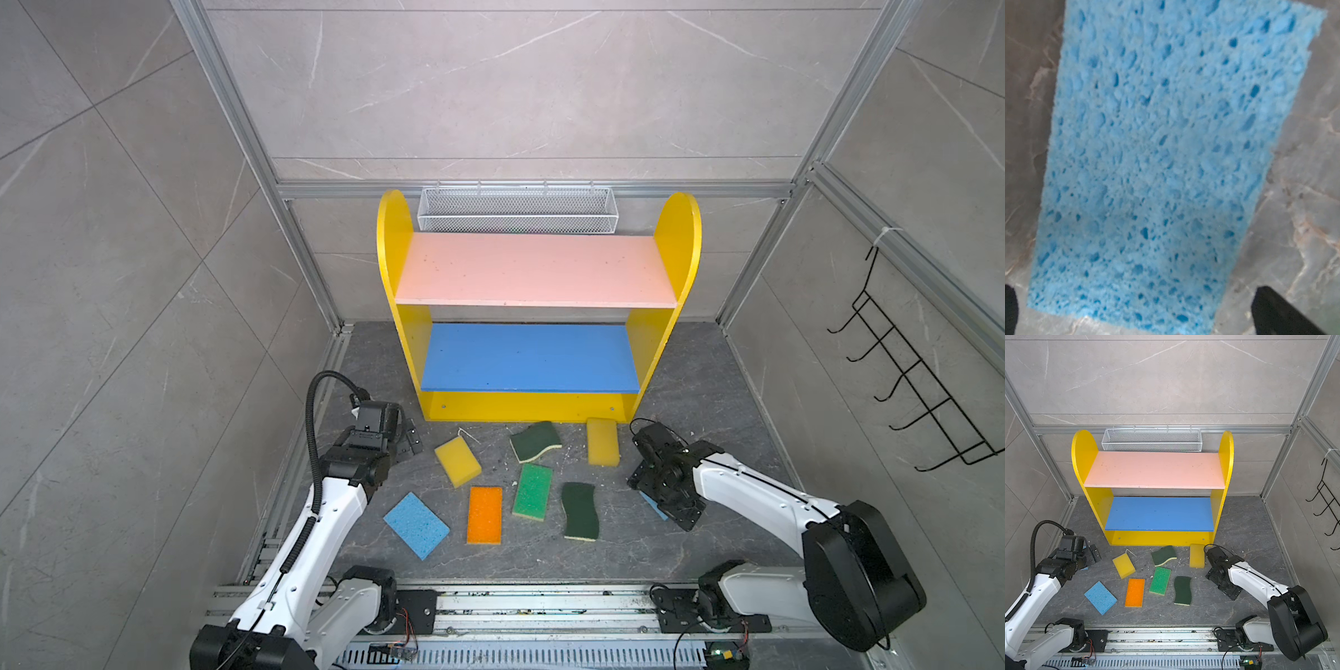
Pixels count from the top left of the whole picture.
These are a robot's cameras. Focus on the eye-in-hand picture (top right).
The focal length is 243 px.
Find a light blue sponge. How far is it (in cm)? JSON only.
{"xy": [1160, 135], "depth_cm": 8.4}
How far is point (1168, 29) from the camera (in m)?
0.076
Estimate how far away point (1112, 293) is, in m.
0.096
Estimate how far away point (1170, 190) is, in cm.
8.8
